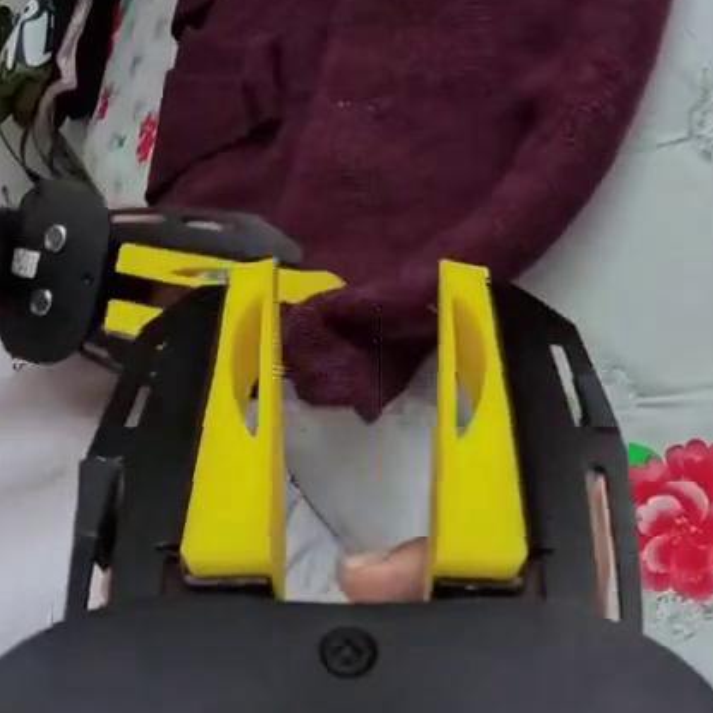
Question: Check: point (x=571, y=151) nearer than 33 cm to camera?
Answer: Yes.

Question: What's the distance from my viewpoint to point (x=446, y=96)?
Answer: 26.4 cm.

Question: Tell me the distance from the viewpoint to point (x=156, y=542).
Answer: 6.5 cm.

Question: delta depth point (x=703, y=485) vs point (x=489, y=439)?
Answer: 12.0 cm.

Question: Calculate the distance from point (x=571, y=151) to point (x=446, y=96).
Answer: 9.5 cm.

